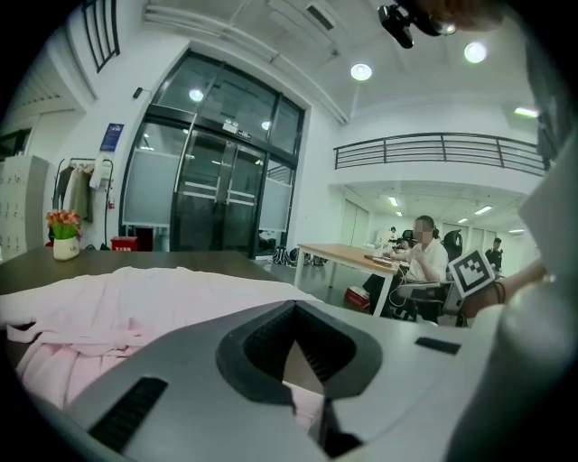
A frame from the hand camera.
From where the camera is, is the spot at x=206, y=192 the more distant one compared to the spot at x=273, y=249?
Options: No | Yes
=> No
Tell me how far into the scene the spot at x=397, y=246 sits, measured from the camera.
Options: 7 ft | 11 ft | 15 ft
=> 7 ft
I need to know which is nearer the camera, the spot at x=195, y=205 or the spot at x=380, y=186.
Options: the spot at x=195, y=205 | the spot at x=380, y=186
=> the spot at x=195, y=205
